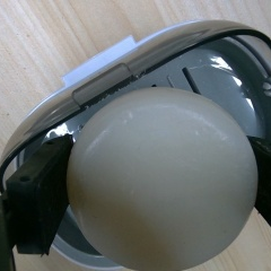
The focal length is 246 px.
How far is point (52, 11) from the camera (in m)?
0.131
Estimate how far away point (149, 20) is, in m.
0.135
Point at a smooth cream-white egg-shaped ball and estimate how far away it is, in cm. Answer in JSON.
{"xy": [162, 174], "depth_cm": 7.5}
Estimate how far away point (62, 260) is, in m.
0.177
